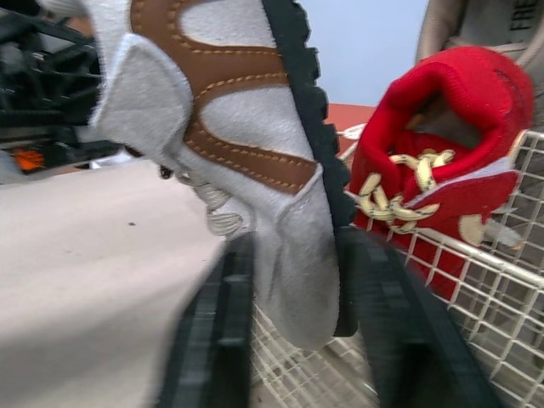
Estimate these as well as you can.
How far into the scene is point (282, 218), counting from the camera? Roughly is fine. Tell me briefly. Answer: Point (282, 218) lies at roughly 0.09 metres from the camera.
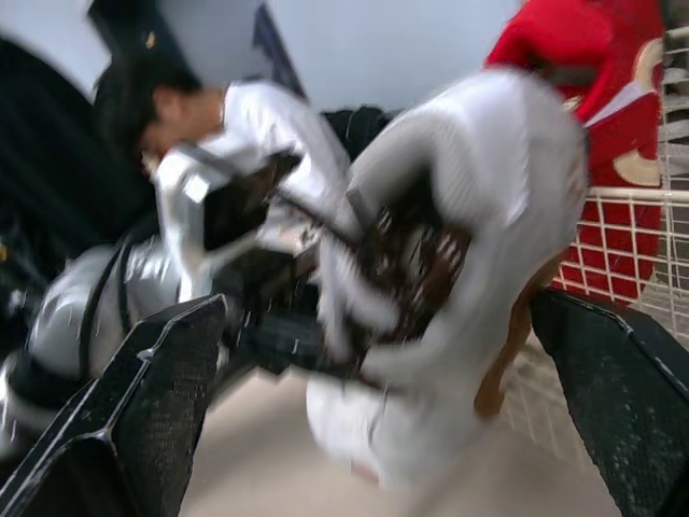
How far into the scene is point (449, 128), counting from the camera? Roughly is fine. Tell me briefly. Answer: Point (449, 128) lies at roughly 0.08 metres from the camera.
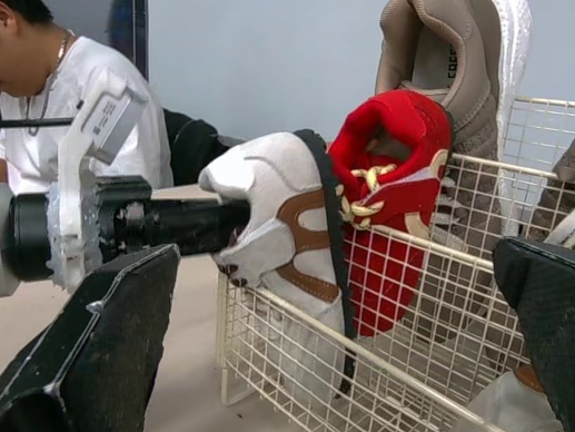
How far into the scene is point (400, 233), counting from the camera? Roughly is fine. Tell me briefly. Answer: Point (400, 233) lies at roughly 0.24 metres from the camera.
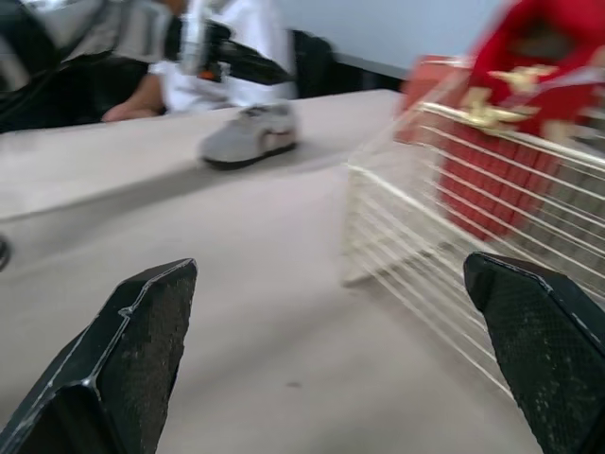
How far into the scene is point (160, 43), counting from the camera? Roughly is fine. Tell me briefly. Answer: Point (160, 43) lies at roughly 0.38 metres from the camera.
